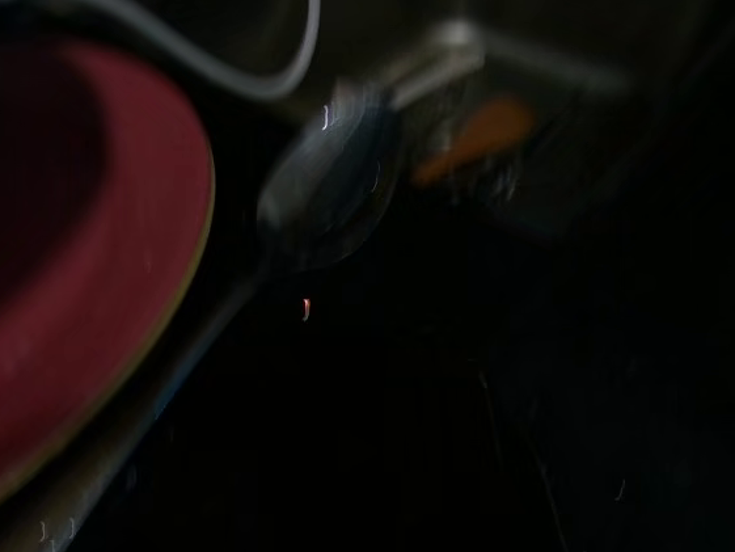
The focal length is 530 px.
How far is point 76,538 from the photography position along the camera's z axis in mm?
130

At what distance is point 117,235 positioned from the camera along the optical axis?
0.18 metres

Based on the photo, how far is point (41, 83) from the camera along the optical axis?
0.22 metres

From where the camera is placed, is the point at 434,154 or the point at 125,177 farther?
the point at 434,154

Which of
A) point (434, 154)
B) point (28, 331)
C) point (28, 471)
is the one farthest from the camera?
point (434, 154)

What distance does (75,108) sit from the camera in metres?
0.22

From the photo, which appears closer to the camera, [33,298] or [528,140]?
[33,298]

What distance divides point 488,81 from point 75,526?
663 millimetres

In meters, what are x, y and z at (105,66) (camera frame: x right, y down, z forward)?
(-0.110, -0.088, 0.222)

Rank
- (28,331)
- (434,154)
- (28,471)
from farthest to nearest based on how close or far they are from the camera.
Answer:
(434,154)
(28,331)
(28,471)

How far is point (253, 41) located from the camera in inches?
19.05

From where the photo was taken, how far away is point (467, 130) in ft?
1.96

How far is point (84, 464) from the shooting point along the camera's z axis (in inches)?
5.52

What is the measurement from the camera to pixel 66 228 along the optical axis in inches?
7.39

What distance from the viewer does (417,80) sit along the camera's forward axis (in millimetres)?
653

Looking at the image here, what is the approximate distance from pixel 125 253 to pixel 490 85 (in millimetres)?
593

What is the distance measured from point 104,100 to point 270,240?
10.1 cm

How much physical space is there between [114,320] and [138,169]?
2.67 inches

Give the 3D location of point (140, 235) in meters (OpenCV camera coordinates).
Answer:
(-0.077, -0.014, 0.178)

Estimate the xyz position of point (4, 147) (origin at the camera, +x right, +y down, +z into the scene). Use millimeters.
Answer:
(-143, -51, 209)

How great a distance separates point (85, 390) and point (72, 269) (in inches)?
2.16

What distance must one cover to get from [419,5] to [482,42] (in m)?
0.10
